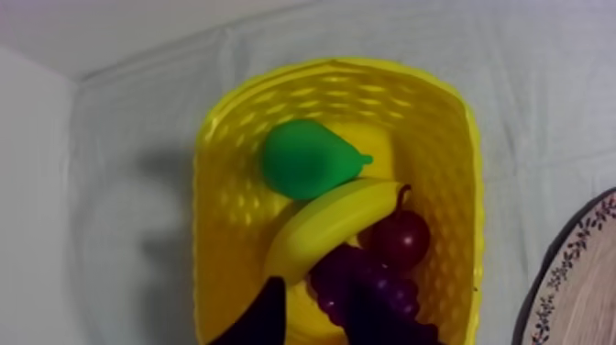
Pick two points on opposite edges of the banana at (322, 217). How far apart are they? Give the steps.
Actual span ≈ 4.0 cm
Edge pixels: (311, 202), (342, 243)
Apparent span = √((342 - 311)² + (243 - 202)²) = 51 px
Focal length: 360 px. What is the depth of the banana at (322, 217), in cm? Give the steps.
Distance = focal length × actual span / apparent span = 360 × 4.0 / 51 = 28.2 cm
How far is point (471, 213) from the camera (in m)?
0.220
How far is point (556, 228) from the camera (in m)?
0.287
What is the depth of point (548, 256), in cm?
28.6
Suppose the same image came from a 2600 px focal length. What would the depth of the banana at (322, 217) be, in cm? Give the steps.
Distance = focal length × actual span / apparent span = 2600 × 4.0 / 51 = 203.9 cm
